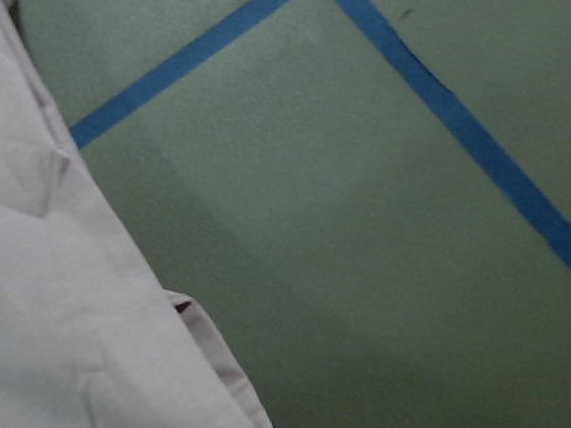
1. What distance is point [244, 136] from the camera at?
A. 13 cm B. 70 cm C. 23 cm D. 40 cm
C.
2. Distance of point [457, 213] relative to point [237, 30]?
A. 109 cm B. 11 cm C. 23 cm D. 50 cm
B.
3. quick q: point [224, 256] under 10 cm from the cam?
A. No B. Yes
A.
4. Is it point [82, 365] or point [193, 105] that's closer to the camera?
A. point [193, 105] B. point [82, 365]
B.
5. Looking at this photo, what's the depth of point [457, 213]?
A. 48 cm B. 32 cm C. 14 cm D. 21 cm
D.
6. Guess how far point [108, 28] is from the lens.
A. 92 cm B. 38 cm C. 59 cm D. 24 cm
D.
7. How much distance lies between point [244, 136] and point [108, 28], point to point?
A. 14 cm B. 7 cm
B.
